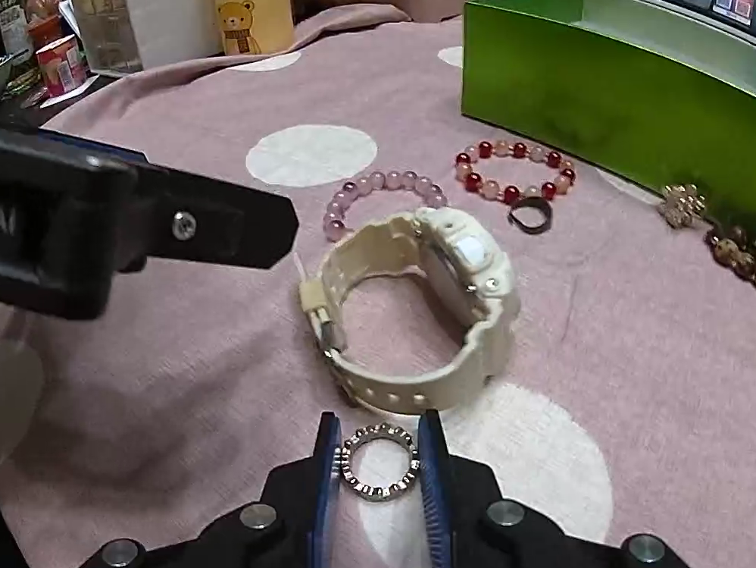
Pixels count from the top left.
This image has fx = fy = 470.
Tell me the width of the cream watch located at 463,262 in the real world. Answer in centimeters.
~5.8cm
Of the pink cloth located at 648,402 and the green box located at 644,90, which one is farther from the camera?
the green box
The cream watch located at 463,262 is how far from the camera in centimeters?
~12.4cm
